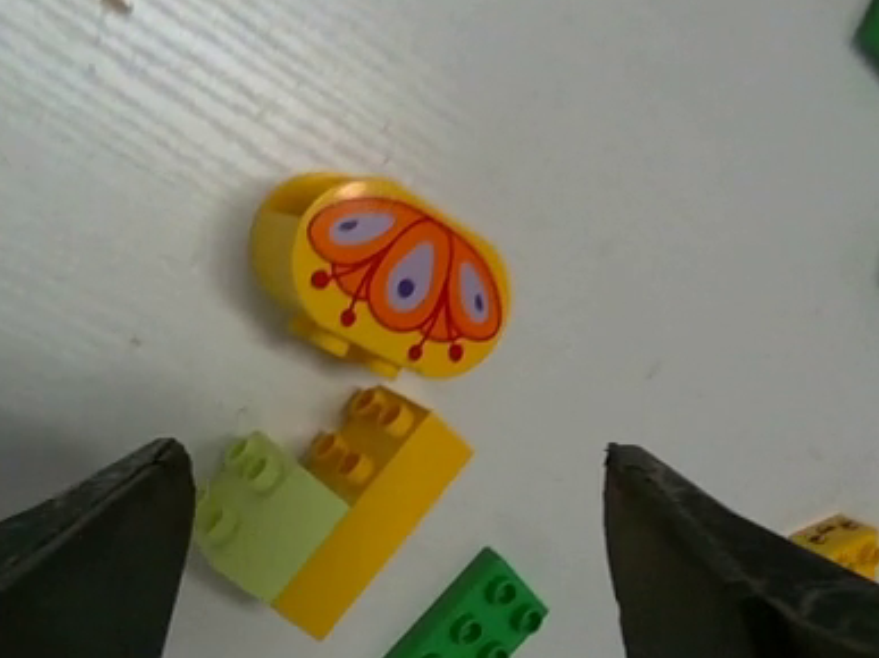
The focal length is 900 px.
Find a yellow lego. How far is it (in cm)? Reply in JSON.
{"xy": [384, 284], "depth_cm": 21.5}
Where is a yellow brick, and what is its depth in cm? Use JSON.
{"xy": [839, 536], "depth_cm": 35.9}
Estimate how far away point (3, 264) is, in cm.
20.4
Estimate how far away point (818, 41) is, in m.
0.311
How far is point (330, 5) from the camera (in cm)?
22.7
